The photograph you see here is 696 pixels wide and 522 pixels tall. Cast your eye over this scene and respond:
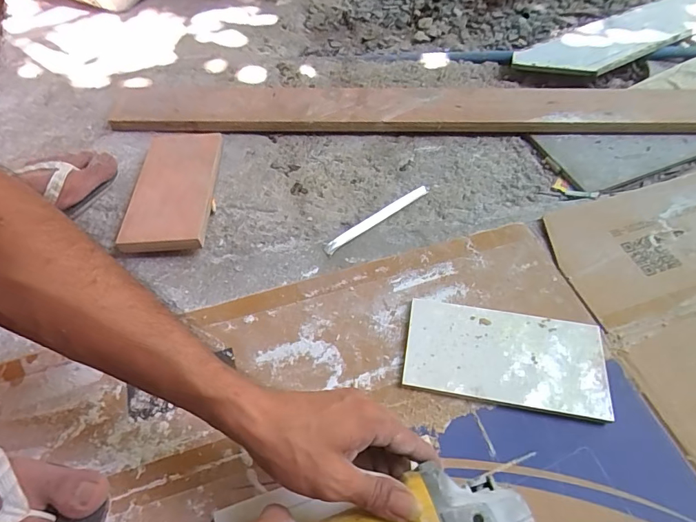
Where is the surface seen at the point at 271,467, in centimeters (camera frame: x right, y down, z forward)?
(-5.1, 13.9, 28.9)

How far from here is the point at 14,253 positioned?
0.265 m

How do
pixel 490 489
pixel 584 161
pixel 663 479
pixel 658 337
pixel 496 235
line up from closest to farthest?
pixel 490 489 < pixel 663 479 < pixel 658 337 < pixel 496 235 < pixel 584 161

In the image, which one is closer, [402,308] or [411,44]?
[402,308]

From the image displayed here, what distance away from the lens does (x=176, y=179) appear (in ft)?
1.905

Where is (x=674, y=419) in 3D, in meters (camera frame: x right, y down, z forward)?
(0.315, 0.153, 0.415)

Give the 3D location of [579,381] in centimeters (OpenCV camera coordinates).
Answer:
(22.8, 11.8, 42.2)

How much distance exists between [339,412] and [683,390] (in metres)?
0.362

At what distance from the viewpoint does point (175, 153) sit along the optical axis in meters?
0.627

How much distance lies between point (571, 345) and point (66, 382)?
0.524m

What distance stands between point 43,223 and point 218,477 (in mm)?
262

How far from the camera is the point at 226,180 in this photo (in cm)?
61.9

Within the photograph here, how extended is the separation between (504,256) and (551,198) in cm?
15.5

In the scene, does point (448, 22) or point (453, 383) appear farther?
point (448, 22)

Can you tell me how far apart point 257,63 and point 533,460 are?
76.9 cm

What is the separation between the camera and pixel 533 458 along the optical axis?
398 millimetres

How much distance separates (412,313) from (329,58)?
0.575 metres

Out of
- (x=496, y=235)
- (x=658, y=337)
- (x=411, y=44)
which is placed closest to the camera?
(x=658, y=337)

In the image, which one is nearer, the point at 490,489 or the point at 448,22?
the point at 490,489

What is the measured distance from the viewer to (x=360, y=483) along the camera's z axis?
29.5 cm

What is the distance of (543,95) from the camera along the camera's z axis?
698 mm

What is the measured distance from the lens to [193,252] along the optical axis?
548 millimetres

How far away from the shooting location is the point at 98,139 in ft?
2.188
